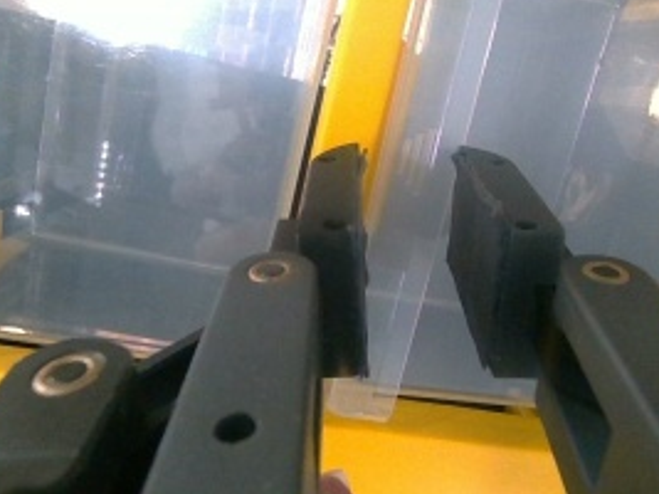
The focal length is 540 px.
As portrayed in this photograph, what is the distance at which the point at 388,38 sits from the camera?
0.093 meters

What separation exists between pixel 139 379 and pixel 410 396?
67 mm

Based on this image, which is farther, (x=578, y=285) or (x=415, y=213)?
(x=415, y=213)

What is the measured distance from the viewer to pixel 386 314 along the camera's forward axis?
101 millimetres

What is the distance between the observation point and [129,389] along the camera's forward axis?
6.5 centimetres

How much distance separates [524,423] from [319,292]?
67mm

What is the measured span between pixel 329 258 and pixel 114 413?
0.120ft

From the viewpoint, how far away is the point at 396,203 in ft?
0.320

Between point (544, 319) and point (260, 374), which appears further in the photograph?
point (544, 319)

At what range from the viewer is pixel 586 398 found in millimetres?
76

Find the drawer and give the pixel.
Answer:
[591,129]

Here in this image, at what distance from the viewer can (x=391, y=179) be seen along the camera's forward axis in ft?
0.318

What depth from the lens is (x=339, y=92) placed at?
0.095m

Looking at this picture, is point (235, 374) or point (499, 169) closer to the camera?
point (235, 374)

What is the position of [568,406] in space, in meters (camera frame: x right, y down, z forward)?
(0.035, 0.023, 0.076)

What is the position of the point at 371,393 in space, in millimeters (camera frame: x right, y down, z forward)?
(9, 29, 106)

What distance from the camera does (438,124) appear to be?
0.094m

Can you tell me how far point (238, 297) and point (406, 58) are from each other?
0.167 ft
